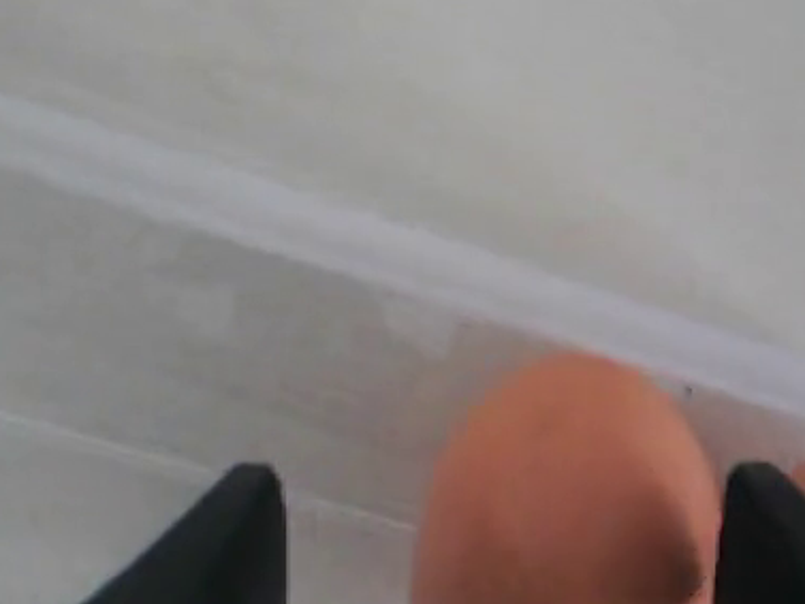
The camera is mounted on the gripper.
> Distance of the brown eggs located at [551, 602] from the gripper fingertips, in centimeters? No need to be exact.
Around 1cm
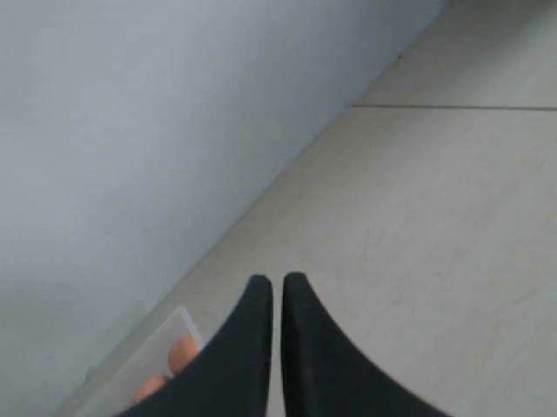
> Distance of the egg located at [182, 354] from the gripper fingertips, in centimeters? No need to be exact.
Around 38cm
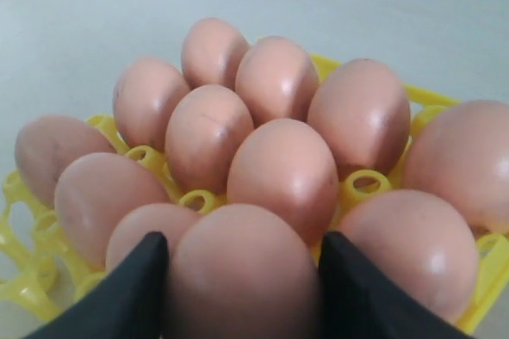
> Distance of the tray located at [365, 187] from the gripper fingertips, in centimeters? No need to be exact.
Around 7cm
